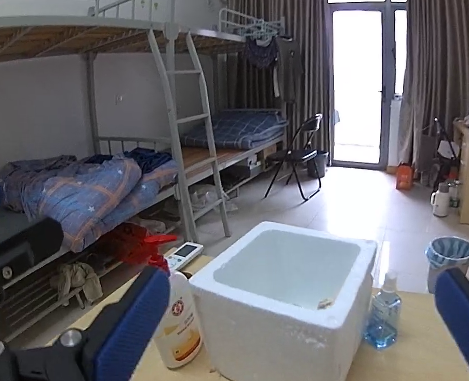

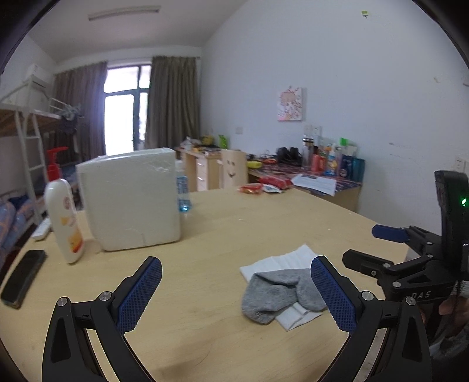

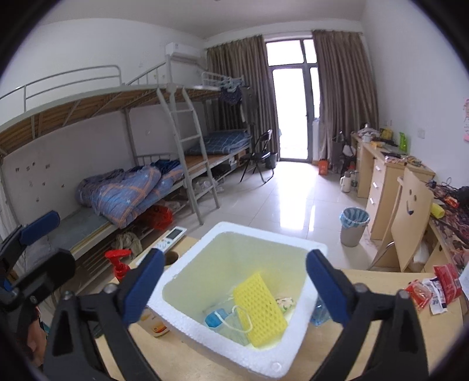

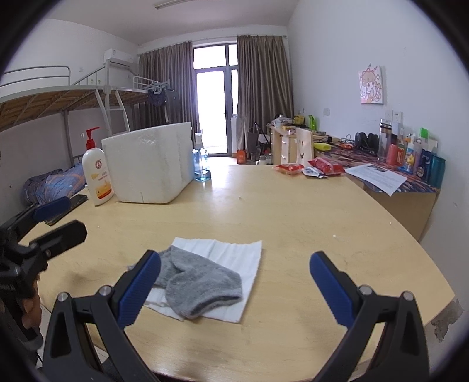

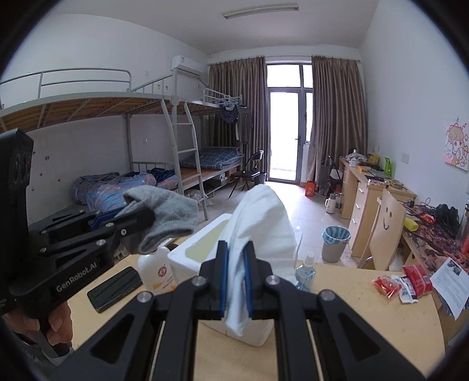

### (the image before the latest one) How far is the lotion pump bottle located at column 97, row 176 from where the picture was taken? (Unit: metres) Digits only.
0.35

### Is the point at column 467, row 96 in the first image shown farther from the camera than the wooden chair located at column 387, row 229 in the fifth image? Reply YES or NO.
YES.

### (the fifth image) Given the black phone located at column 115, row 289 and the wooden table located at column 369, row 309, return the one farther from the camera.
black phone

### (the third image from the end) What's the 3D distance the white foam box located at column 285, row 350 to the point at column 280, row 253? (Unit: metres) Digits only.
0.14

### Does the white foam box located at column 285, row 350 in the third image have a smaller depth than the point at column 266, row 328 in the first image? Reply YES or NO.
YES.

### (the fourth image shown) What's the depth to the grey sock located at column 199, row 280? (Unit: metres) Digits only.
0.17

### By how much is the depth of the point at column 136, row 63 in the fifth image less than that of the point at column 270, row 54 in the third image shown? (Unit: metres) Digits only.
0.79

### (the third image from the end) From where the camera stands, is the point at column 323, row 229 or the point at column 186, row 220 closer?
point at column 323, row 229

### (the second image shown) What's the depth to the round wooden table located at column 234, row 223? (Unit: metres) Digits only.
0.40

